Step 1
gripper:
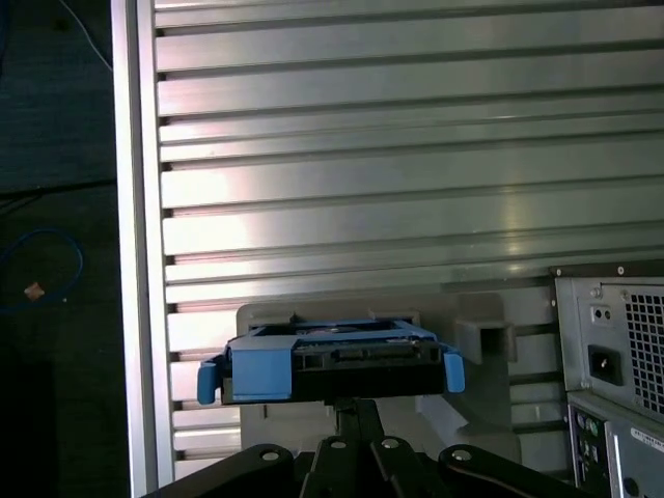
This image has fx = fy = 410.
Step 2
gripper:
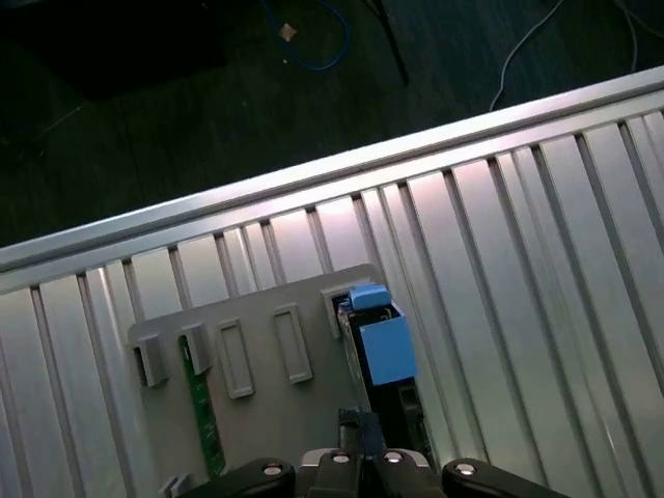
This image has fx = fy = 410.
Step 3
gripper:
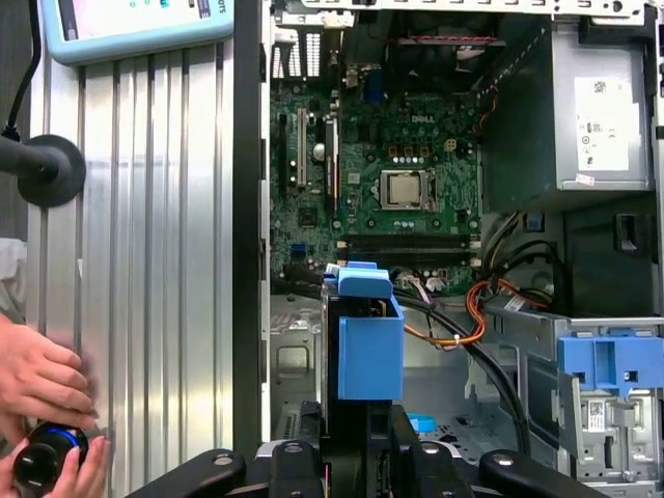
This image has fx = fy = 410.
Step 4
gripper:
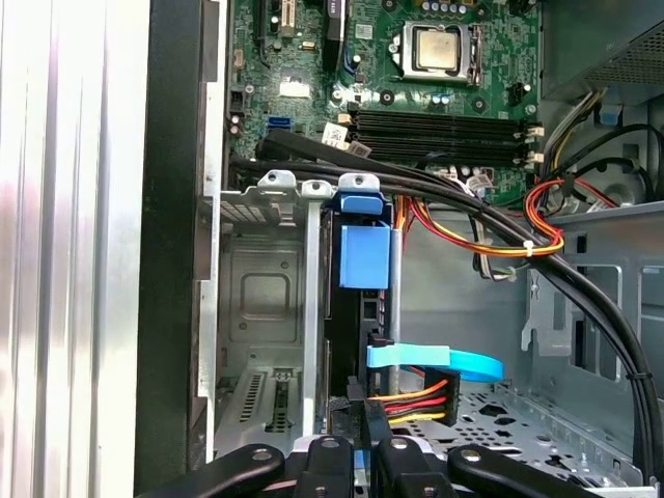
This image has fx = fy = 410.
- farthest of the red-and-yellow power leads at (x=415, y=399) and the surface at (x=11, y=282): The surface at (x=11, y=282)
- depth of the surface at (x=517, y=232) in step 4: 0.255 m
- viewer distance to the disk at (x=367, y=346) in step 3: 0.123 m
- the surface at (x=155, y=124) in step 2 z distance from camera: 1.190 m
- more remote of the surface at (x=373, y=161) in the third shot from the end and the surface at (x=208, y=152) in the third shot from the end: The surface at (x=208, y=152) in the third shot from the end
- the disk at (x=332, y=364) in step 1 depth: 0.183 m
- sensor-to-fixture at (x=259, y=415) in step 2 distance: 0.319 m
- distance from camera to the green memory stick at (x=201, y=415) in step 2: 0.299 m
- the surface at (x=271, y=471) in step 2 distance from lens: 0.103 m
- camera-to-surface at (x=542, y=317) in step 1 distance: 0.338 m
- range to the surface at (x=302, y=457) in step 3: 0.105 m
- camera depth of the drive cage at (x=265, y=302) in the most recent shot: 0.322 m
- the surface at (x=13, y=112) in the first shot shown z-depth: 1.202 m
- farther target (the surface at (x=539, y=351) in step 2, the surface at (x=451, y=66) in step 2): The surface at (x=451, y=66) in step 2
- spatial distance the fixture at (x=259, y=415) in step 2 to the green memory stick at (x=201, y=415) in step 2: 0.045 m
